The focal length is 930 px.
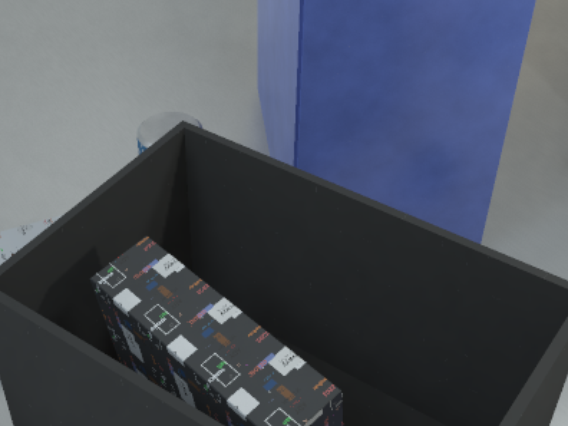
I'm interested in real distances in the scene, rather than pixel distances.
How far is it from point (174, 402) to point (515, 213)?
0.606m

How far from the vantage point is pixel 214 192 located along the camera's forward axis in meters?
0.875

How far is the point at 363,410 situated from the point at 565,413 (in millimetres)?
185

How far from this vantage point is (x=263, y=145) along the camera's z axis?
1.191 meters

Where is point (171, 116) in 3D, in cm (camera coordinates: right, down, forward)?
(-12.7, -10.8, 104.7)

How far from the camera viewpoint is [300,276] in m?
0.871

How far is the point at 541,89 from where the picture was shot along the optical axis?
1.294m

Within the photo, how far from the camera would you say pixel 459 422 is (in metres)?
0.860

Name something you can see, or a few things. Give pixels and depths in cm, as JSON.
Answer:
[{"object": "box", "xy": [221, 360], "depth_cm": 68.3}]

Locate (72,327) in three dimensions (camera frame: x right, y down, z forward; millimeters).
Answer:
(-188, 102, 813)

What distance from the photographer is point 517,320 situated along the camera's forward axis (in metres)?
0.751

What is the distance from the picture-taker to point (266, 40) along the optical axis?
1133 mm

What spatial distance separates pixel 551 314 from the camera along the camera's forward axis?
2.388 feet
